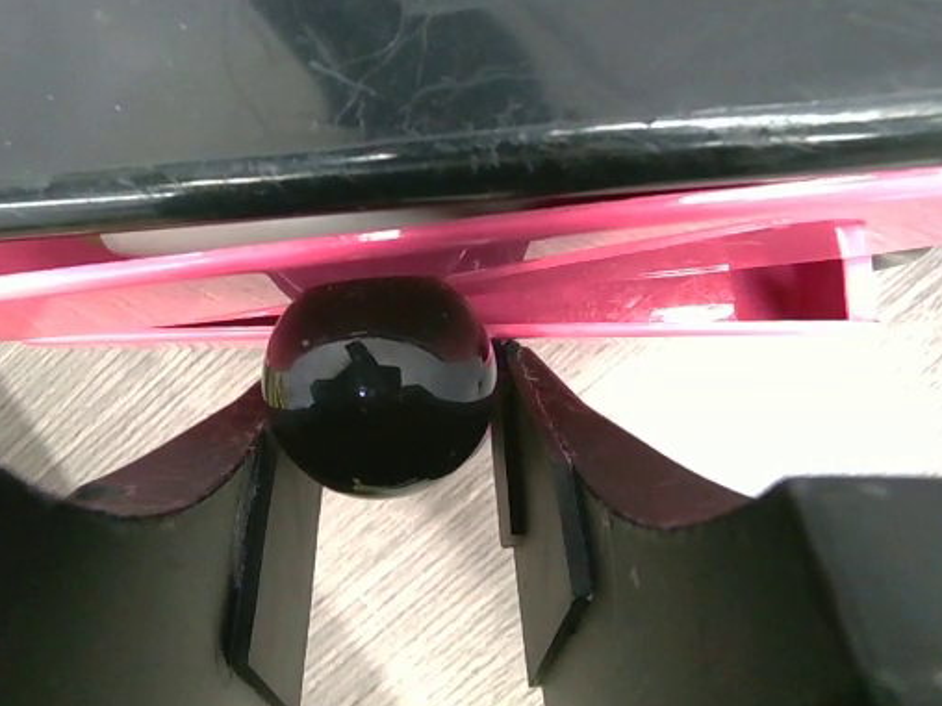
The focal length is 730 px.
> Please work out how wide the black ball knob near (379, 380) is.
approximately 3.6 cm
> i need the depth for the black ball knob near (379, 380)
approximately 10.6 cm
